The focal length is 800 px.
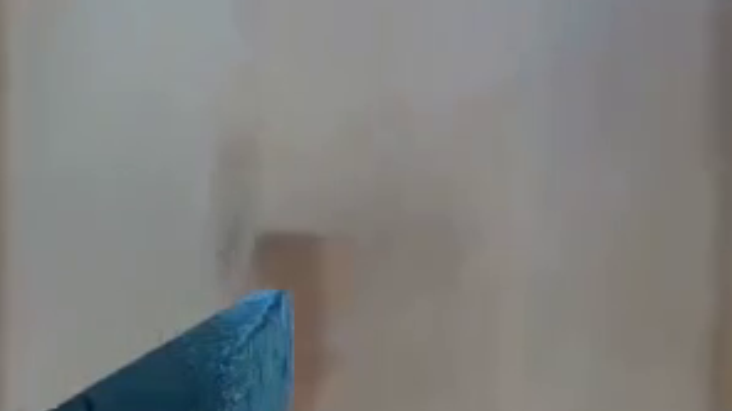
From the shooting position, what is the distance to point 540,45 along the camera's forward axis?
0.135m

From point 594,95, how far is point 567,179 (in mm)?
15

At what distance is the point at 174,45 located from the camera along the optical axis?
0.462ft

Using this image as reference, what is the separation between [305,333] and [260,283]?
11 millimetres

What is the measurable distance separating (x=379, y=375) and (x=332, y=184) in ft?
0.111

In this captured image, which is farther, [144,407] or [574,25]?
[574,25]

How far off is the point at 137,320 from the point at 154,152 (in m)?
0.029

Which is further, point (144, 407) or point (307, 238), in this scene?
point (307, 238)

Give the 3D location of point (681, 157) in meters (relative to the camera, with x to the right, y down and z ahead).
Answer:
(0.055, -0.008, 0.134)

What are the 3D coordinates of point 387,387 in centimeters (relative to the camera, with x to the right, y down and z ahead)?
(0.4, 3.1, 14.0)

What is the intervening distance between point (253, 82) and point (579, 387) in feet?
0.252

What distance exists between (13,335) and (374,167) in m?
0.068

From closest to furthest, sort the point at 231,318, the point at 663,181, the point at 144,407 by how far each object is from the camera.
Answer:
the point at 144,407 < the point at 231,318 < the point at 663,181

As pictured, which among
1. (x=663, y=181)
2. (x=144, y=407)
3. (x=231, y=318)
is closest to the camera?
(x=144, y=407)

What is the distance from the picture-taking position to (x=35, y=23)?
0.469ft

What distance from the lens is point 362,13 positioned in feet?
0.451

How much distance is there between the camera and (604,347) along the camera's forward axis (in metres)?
0.136

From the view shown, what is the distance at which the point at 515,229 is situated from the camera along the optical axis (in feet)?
0.449

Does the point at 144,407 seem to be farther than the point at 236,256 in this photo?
No

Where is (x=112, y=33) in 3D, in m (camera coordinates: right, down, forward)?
(-0.043, -0.029, 0.142)

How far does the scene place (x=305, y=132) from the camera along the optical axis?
139mm

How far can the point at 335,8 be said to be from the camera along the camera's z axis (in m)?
0.138

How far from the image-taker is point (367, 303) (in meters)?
0.140
